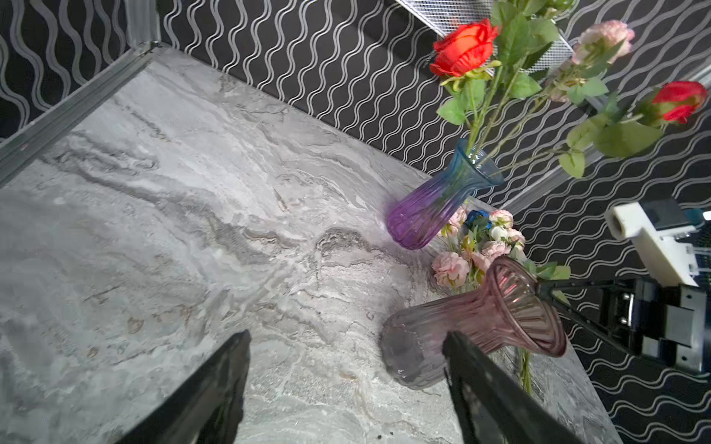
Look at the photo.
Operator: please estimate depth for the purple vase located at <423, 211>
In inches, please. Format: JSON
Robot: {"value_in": 19.3}
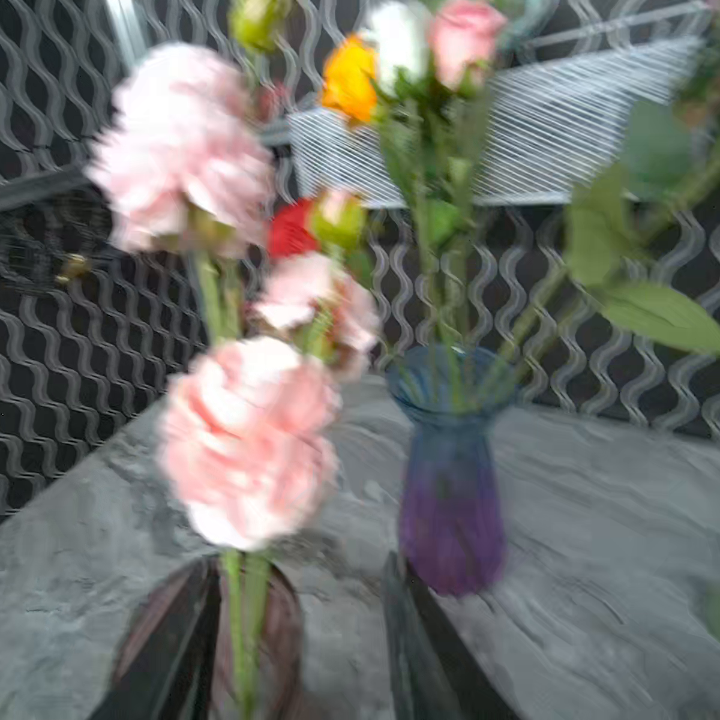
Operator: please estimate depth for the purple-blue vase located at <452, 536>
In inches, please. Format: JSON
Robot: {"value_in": 15.1}
